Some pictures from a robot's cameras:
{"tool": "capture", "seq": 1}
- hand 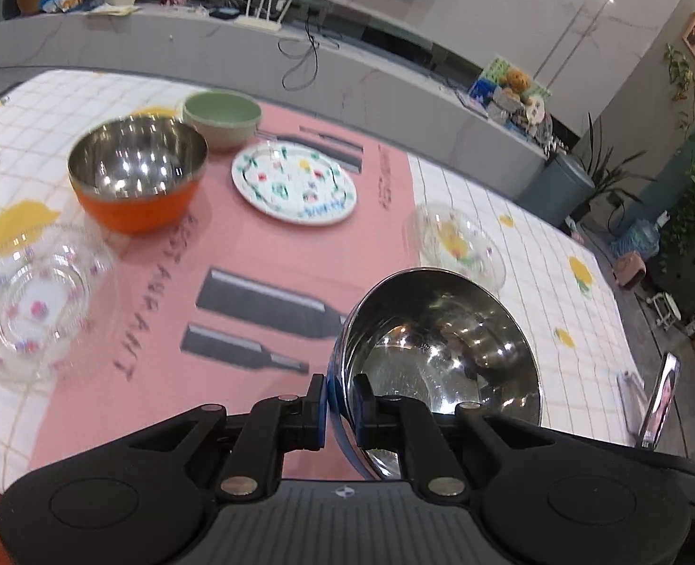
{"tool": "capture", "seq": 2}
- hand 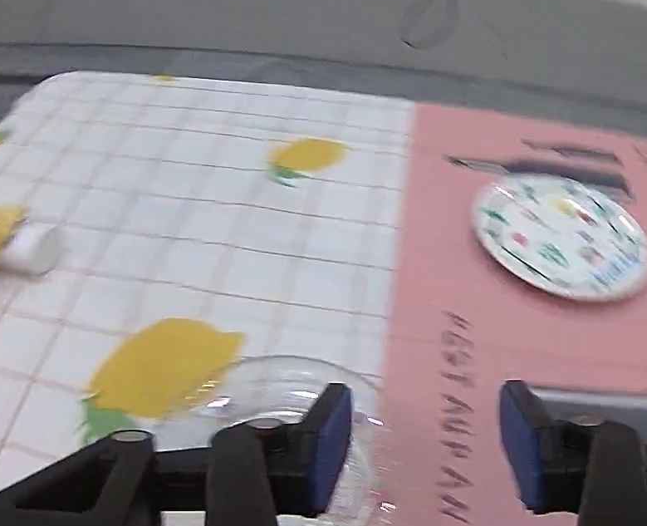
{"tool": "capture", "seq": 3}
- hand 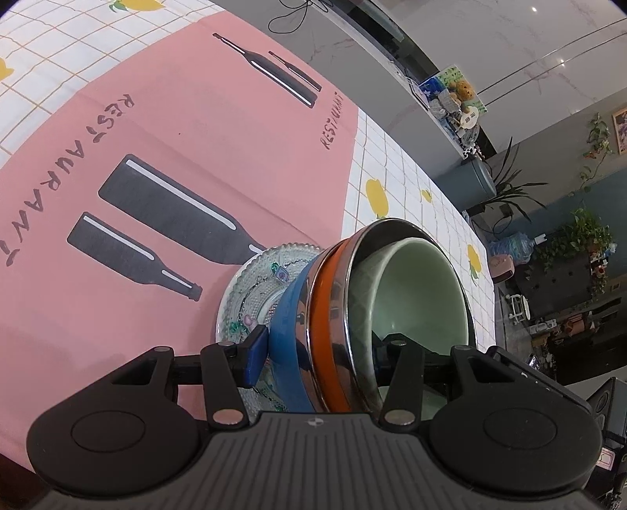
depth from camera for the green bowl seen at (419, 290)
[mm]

Roughly 169 mm from the viewpoint.

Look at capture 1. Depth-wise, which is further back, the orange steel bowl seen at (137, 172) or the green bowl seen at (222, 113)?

The green bowl.

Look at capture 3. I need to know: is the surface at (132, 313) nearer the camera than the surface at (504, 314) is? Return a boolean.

True

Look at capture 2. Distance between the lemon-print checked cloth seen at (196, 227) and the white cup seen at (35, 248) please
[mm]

The distance is about 122 mm.

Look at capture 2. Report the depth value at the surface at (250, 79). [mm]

1458 mm, roughly.

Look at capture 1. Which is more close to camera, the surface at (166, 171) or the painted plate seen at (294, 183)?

The surface at (166, 171), I think.

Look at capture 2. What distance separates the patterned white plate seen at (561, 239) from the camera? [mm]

Its depth is about 454 mm.

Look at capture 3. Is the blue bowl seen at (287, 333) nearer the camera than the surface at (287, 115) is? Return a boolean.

True

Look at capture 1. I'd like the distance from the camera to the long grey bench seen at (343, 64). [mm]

Roughly 1206 mm.

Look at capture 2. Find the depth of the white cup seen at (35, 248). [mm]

Around 398 mm.

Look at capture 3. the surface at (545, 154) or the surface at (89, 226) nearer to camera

the surface at (89, 226)

